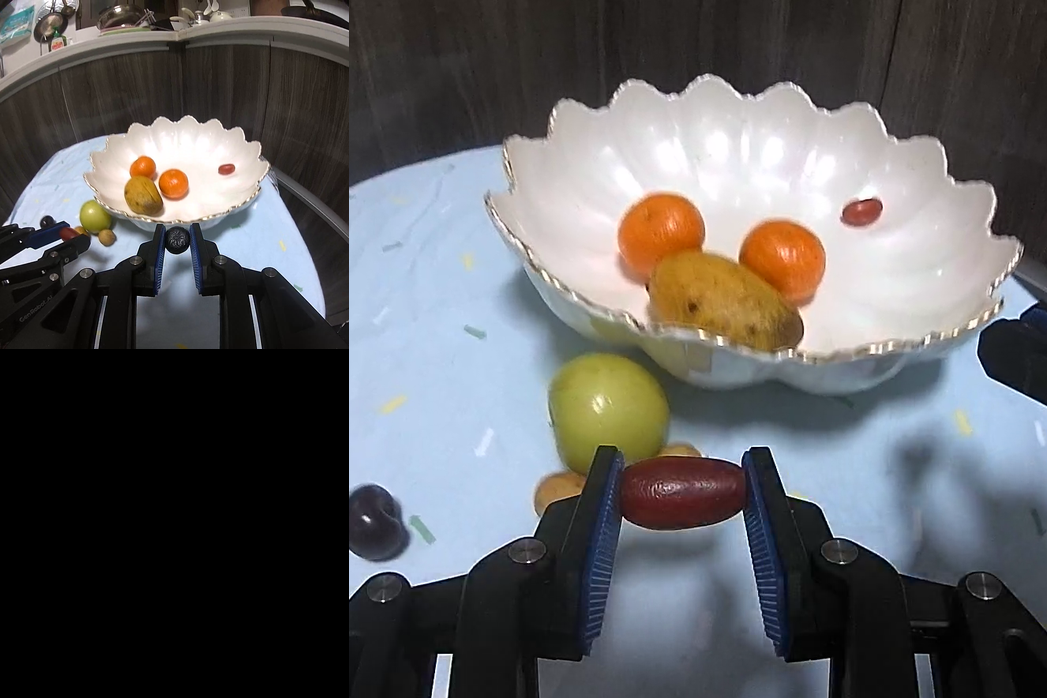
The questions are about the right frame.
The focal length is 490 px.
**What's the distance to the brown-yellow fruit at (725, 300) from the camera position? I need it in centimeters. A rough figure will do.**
Roughly 20 cm.

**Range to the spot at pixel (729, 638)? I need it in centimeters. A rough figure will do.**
15 cm, roughly.

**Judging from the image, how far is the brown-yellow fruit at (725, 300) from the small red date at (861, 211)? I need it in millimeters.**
Approximately 161 mm.

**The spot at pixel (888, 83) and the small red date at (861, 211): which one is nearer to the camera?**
Closer: the small red date at (861, 211)

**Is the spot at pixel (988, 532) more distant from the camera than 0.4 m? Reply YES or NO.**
NO.

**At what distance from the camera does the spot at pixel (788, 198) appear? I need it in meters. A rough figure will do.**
Maybe 0.34 m.

